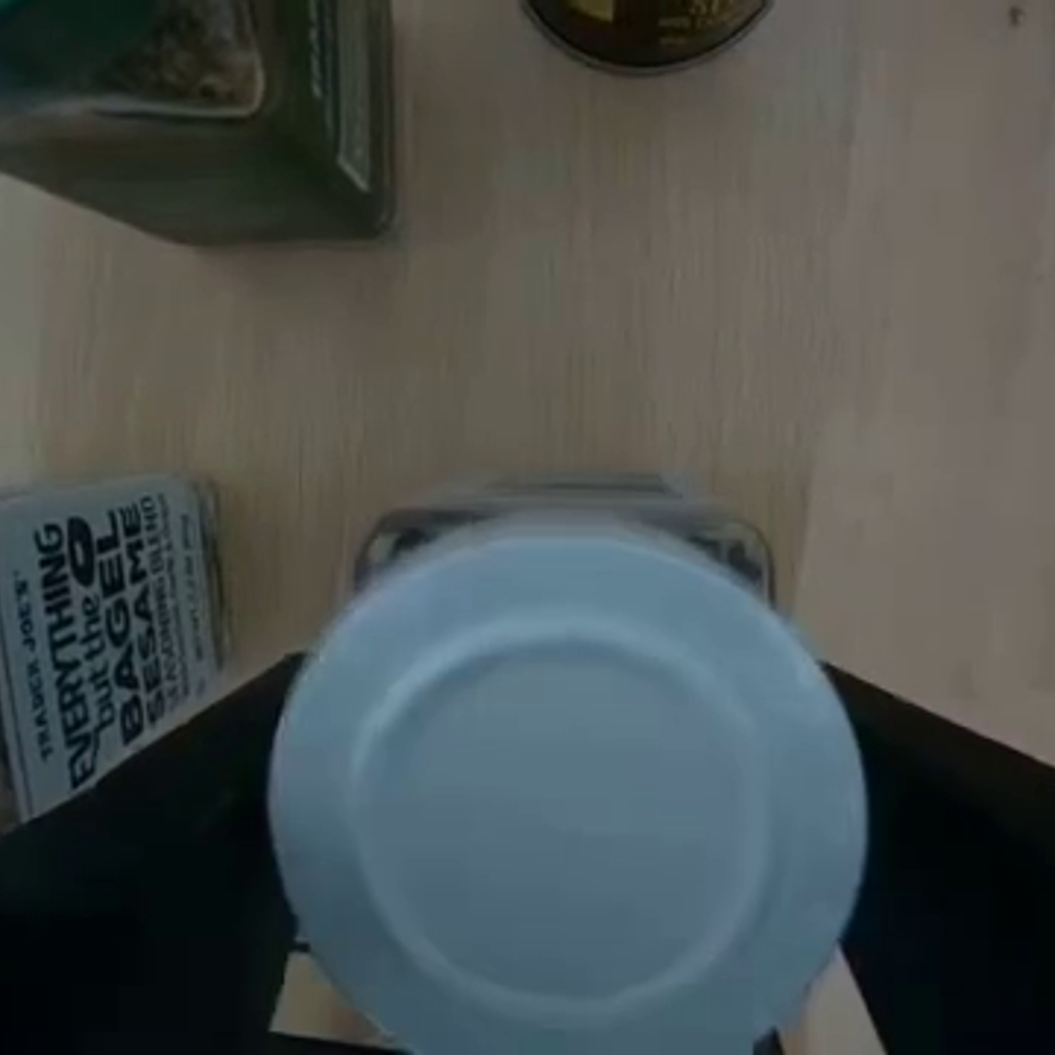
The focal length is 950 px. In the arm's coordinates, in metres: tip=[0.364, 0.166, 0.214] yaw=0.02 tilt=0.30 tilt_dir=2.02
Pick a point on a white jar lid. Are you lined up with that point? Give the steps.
White jar lid: at (561, 789)
Going straight down, the gripper lands at: (567, 702)
Error right in the image: about 0.001 m
Error up in the image: about 0.003 m
Image right, in the arm's axes = (cos(yaw), sin(yaw)) = (cos(0.02), sin(0.02)) = (1.000, 0.020)
Image up, in the arm's axes = (-sin(yaw), cos(yaw)) = (-0.020, 1.000)
Move = error right * image right + error up * image up = 0.001 * (1.000, 0.020) + 0.003 * (-0.020, 1.000) = (0.001, 0.003) m
Target = tip + move = (0.364, 0.166) + (0.001, 0.003) = (0.365, 0.169) m
Length of the move = sqrt(0.001^2 + 0.003^2) = 0.003 m
Lined up (within 0.02 m)? 0.003 < 0.02, so yes
